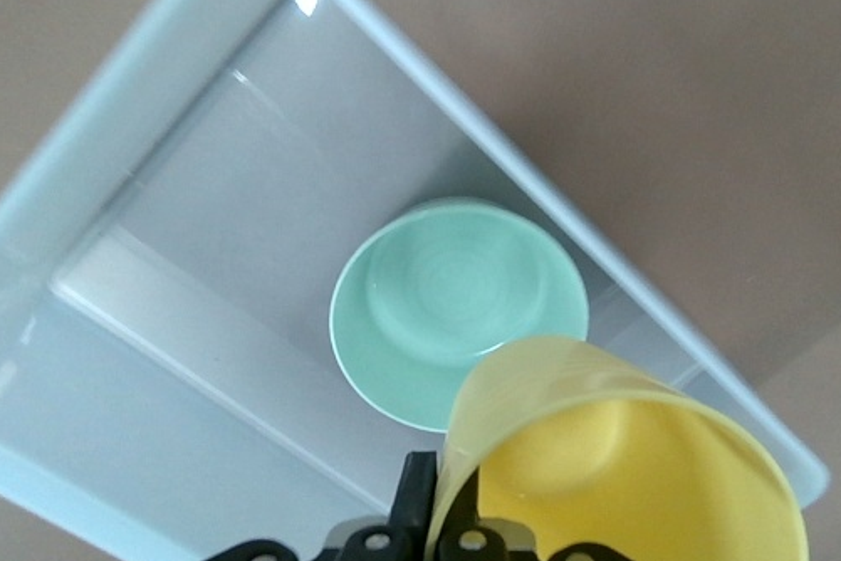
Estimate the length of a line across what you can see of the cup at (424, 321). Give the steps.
Actual size ≈ 12.0 cm
Opposite edges: (346, 374), (549, 237)
Apparent size = √((549 − 346)² + (374 − 237)²) = 245 px
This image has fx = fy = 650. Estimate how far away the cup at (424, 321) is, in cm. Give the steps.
Distance = focal length × actual size ÷ apparent size = 650 × 12.0 ÷ 245 = 31.8 cm
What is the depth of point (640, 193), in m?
0.334
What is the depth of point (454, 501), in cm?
13.4
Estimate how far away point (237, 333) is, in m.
0.354
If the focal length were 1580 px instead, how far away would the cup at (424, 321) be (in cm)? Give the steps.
Distance = focal length × actual size ÷ apparent size = 1580 × 12.0 ÷ 245 = 77.4 cm
